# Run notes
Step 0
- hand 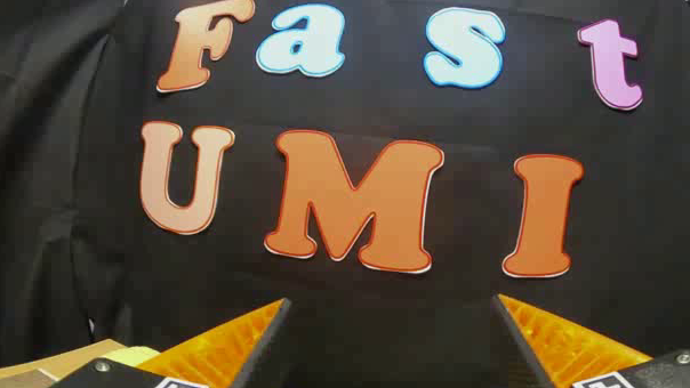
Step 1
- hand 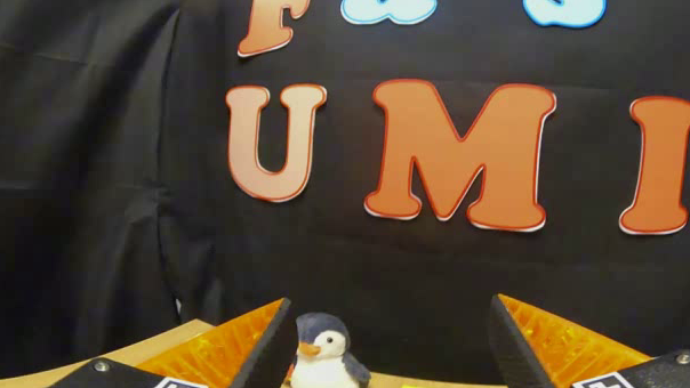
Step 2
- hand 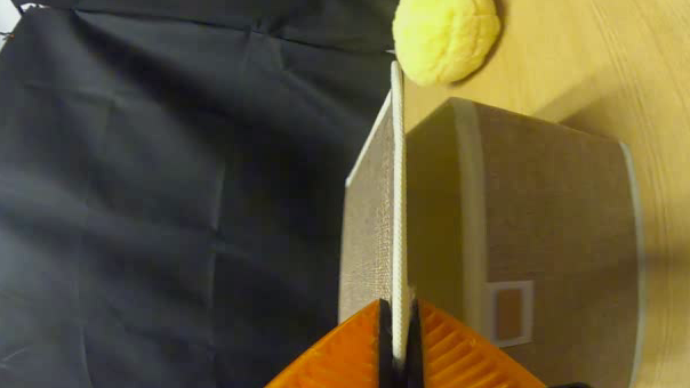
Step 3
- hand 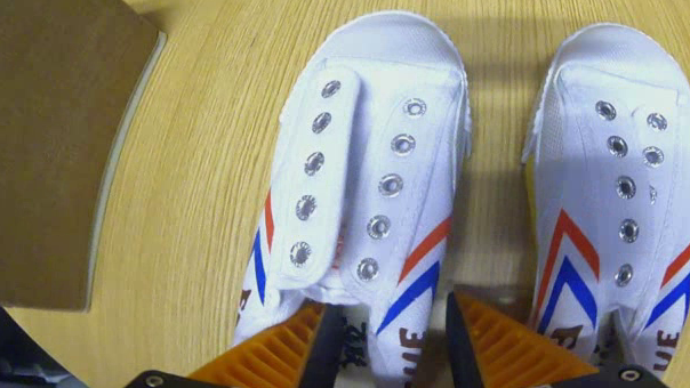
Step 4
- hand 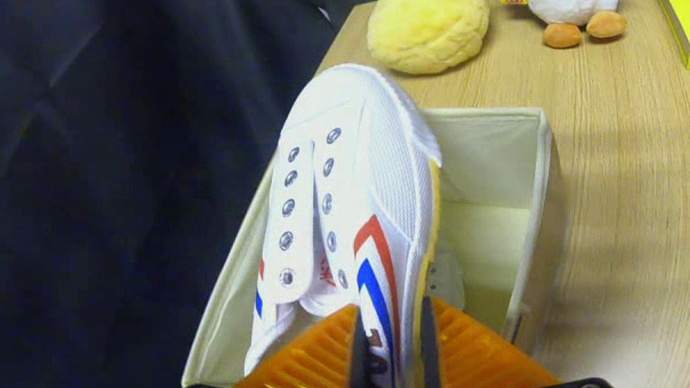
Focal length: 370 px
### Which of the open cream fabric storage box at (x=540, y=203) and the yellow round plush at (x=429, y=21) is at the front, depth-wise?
the open cream fabric storage box

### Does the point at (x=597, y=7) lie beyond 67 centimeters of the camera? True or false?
false

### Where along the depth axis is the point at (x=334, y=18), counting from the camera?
91.8 centimeters

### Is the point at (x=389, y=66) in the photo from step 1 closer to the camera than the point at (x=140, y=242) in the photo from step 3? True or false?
false

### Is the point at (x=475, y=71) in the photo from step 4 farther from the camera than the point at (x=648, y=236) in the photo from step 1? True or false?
false

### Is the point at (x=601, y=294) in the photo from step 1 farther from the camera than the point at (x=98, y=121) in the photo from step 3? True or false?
true

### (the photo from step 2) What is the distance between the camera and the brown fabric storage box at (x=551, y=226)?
19.3 centimeters

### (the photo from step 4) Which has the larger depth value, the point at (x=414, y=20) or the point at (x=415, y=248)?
the point at (x=414, y=20)

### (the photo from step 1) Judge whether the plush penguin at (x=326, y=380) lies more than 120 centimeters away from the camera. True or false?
false

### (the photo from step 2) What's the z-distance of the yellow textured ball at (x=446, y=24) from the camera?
39.6 centimeters

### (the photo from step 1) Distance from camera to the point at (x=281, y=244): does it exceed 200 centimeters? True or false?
false

